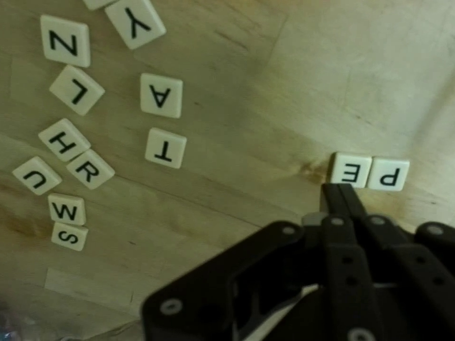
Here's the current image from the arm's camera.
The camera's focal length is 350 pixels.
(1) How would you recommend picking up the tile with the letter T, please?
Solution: Grip it gently by two opposite edges, keeping the fingers low because it lies flat.
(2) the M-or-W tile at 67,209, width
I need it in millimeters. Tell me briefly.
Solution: To grasp the M-or-W tile at 67,209, the gripper must open about 20 millimeters.
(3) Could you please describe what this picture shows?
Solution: A black gripper is above a wooden surface with pale letter tiles scattered on the left and two more, E and P, side by side near its tip.
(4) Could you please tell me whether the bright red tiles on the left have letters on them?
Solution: The tiles on the left do have letters, but they are pale cream rather than bright red.
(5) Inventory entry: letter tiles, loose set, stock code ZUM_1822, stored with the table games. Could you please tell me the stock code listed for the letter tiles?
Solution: ZUM_1822
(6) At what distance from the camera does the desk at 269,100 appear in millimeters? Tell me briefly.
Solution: The camera is separated from the desk at 269,100 by 168 millimeters.
